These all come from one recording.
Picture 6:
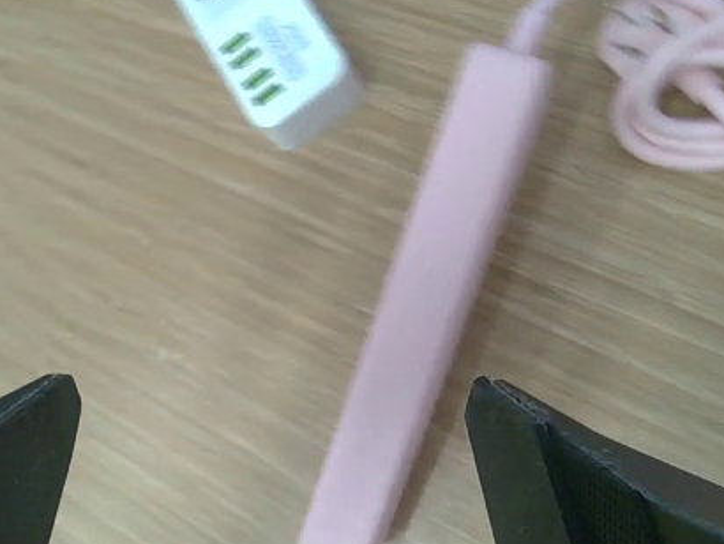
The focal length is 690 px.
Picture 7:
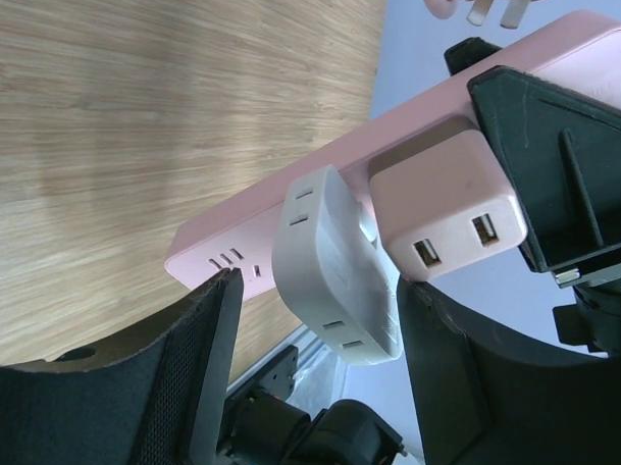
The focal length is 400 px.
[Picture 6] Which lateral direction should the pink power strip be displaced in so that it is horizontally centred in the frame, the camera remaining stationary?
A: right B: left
B: left
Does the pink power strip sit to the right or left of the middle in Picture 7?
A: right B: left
A: right
